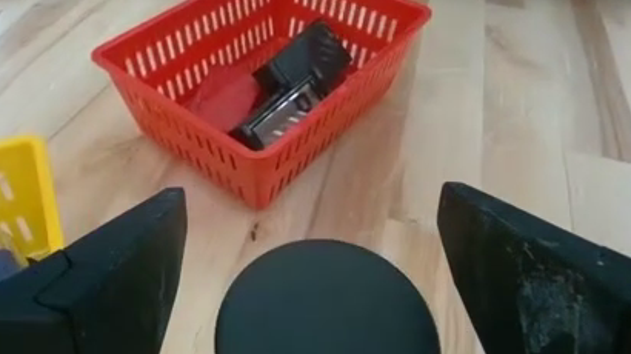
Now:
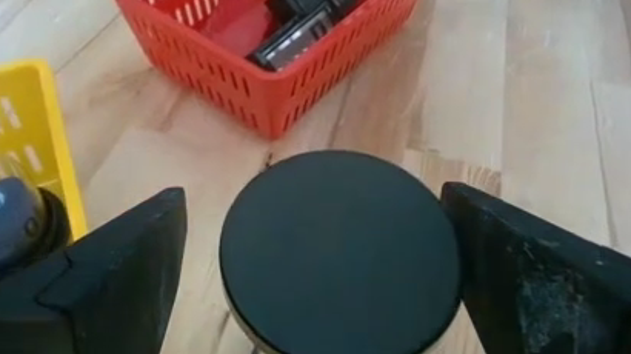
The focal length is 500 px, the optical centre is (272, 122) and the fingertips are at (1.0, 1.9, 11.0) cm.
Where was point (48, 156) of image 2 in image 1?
[39, 227]
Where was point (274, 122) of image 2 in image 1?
[260, 193]
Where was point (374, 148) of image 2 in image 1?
[357, 219]
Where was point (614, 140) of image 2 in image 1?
[586, 209]
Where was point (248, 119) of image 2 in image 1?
[235, 190]
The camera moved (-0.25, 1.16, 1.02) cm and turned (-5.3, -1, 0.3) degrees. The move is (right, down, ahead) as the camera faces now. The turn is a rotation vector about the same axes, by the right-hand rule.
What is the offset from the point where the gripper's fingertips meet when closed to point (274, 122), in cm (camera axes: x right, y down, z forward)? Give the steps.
Same point in image 1: (260, 193)
Lens distortion: small
Corrected for the turn = (260, 193) rotated by (5.3, 1, -0.3) degrees = (269, 146)
Disparity in y = 146 - 122 = 24 px
Pixels from centre = 146 - 122 = 24 px
Depth = (focal length · move down - pixels from centre · move ahead) / disparity = (500 · 1.16 - 24 · 1.02) / 24 = (580 - 24.48) / 24 = 555.52 / 24 = 23.1 cm
Right of the camera = (x - centre x) · depth / focal length = (274 - 272) · 23.1 / 500 = 0.1 cm
Down from the camera = (y - centre y) · depth / focal length = (122 - 122) · 23.1 / 500 = 0.0 cm
Offset = (right, down, depth) - fingertips = (0.1, 0.0, 23.1) - (1.0, 1.9, 11.0) = (-0.9, -1.9, 12.1) cm
Between the fingers? no
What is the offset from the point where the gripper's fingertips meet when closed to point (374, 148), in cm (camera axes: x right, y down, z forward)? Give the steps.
Same point in image 1: (357, 219)
Lens distortion: small
Corrected for the turn = (357, 219) rotated by (5.3, 1, -0.3) degrees = (365, 171)
Disparity in y = 171 - 148 = 23 px
Pixels from centre = 171 - 122 = 49 px
Depth = (focal length · move down - pixels from centre · move ahead) / disparity = (500 · 1.16 - 49 · 1.02) / 23 = (580 - 49.98) / 23 = 530.02 / 23 = 23.0 cm
Right of the camera = (x - centre x) · depth / focal length = (374 - 272) · 23.0 / 500 = 4.7 cm
Down from the camera = (y - centre y) · depth / focal length = (148 - 122) · 23.0 / 500 = 1.2 cm
Offset = (right, down, depth) - fingertips = (4.7, 1.2, 23.0) - (1.0, 1.9, 11.0) = (3.7, -0.7, 12.0) cm
Between the fingers? no
